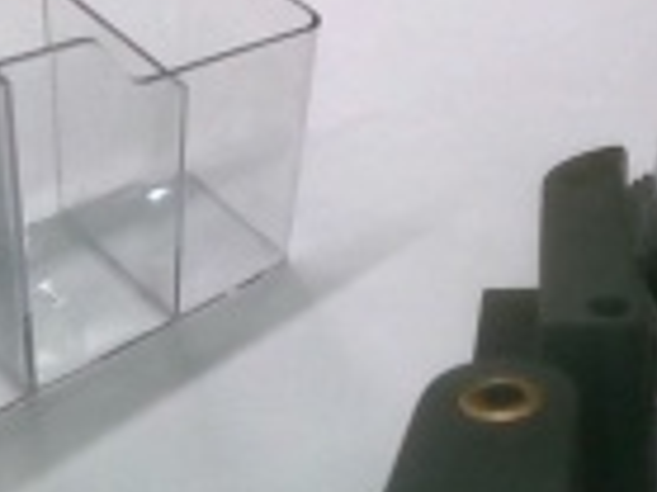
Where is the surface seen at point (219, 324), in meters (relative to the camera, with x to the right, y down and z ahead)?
(-0.028, 0.022, 0.307)

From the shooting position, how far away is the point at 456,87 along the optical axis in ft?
1.34

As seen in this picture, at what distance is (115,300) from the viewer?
281 millimetres

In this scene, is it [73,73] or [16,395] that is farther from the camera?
[16,395]

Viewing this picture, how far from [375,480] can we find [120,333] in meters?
0.08

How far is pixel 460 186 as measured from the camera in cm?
36.4

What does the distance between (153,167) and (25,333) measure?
0.05m

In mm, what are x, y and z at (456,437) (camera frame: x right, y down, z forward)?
(9, 12, 68)

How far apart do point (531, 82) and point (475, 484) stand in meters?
0.38

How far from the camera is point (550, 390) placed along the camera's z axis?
71 mm

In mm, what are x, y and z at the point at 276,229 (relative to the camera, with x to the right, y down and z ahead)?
(-13, -5, 312)

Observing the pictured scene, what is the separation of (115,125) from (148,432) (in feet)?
0.27

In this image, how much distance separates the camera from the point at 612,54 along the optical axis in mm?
447

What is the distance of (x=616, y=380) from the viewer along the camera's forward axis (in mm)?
76

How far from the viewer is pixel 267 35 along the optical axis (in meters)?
0.28

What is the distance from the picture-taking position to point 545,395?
70 millimetres

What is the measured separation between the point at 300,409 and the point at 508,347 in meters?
0.21

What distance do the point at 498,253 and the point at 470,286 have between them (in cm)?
2.1

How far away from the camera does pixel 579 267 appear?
8.3 cm
